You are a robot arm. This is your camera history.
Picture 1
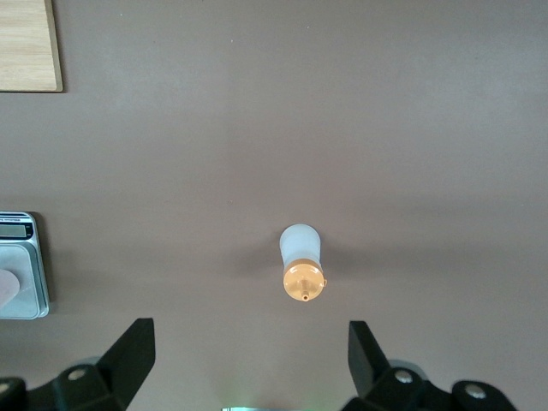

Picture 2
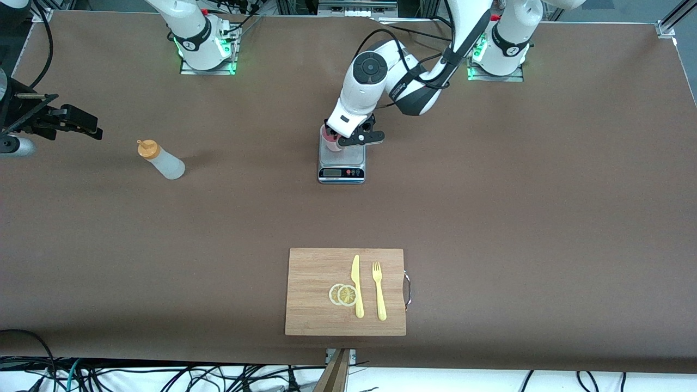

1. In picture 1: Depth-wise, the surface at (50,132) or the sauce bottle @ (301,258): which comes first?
The sauce bottle @ (301,258).
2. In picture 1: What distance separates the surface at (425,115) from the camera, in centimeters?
Roughly 52.8 centimetres.
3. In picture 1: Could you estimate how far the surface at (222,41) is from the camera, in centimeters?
Roughly 51.2 centimetres.
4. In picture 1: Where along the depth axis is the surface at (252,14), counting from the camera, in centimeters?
Roughly 50.2 centimetres.
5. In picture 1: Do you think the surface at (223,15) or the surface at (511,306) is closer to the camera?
The surface at (223,15).
